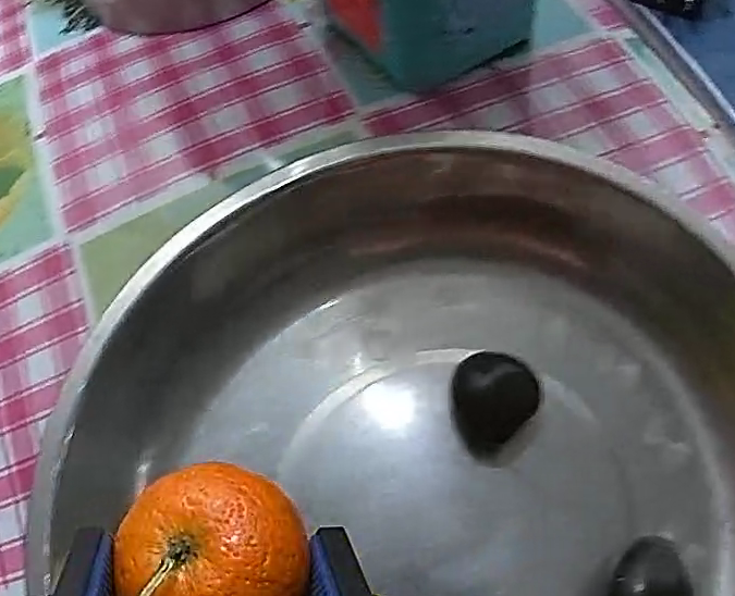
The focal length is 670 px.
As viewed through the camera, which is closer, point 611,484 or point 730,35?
point 611,484

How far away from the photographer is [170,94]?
0.890 ft

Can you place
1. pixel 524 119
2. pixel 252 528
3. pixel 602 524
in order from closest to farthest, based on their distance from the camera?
pixel 252 528 → pixel 602 524 → pixel 524 119

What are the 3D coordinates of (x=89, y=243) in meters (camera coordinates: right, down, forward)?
(-0.106, -0.023, 0.242)

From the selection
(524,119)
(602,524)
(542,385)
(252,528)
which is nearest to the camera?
(252,528)

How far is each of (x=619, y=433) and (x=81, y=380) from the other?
6.49 inches

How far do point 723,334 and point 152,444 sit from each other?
0.182 m

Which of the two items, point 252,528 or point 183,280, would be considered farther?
point 183,280

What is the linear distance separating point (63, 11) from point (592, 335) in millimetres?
308

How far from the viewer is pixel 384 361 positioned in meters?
0.212

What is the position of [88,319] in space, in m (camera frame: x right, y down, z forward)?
(-0.101, 0.007, 0.228)

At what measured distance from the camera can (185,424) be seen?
7.96 inches

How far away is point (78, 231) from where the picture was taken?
245 millimetres

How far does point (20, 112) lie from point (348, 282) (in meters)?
0.186

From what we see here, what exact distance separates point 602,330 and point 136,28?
0.245 metres

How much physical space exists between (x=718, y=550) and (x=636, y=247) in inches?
3.76

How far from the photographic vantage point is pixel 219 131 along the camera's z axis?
0.259 meters

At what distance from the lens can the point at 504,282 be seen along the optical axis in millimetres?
219

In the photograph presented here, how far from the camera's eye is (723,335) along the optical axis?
187 millimetres

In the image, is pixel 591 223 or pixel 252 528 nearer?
pixel 252 528

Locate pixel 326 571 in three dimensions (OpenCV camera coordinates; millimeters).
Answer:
(-5, 44, 101)

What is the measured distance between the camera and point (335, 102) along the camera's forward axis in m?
0.261

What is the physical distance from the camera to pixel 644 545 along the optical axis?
16.7 centimetres
